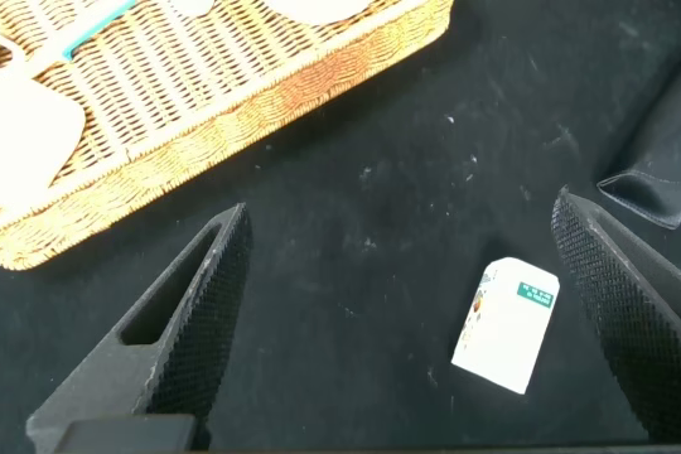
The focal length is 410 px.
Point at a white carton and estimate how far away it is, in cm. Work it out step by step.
Location: (510, 320)
Edges: (486, 379), (527, 264)
Size in the image = √((527 - 486)² + (379 - 264)²) = 122 px
Real size ≈ 7.8 cm
Distance from the camera = focal length × real size / size in the image = 410 × 7.8 / 122 = 26.2 cm
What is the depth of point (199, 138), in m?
0.268
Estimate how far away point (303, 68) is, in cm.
26.3
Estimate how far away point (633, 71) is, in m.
0.348
